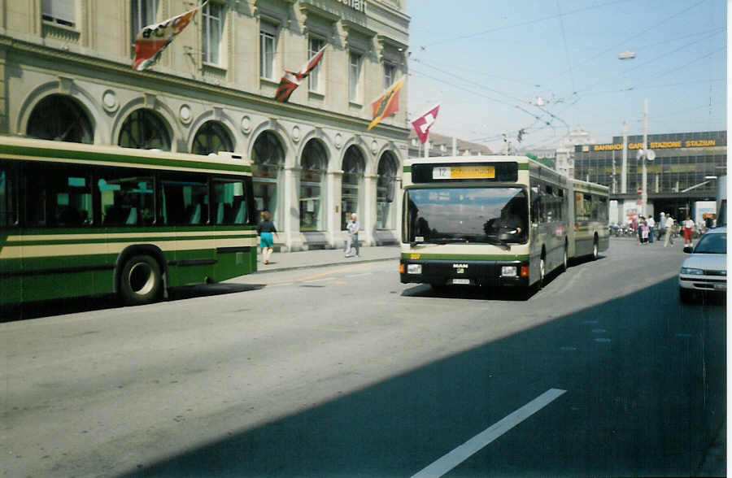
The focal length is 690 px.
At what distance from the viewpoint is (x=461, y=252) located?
41.4 ft

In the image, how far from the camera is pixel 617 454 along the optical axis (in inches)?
175

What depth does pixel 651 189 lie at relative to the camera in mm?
52750

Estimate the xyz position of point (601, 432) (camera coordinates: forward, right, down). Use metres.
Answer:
(4.89, 1.66, 1.37)

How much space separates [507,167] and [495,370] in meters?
6.51

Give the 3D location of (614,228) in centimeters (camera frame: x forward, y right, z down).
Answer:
(5422, 1943, -86)

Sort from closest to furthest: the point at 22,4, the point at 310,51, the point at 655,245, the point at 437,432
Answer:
1. the point at 437,432
2. the point at 22,4
3. the point at 310,51
4. the point at 655,245

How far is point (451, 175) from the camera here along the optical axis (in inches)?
508

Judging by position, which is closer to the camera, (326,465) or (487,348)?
(326,465)

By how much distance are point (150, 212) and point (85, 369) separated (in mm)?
6169

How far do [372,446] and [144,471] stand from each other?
57.0 inches

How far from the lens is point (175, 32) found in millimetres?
19719

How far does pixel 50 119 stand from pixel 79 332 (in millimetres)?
12152

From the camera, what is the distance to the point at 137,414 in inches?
211

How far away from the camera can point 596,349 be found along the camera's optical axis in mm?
7996

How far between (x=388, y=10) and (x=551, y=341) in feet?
95.5

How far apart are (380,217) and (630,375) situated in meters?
29.9

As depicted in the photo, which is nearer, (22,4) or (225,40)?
(22,4)

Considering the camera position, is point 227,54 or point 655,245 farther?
point 655,245

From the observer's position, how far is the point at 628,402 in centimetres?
568

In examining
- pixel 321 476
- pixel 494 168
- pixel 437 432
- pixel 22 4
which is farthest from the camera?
pixel 22 4

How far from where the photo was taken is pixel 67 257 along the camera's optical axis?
36.6ft

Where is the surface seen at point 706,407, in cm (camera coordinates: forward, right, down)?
(554, 272, 135)
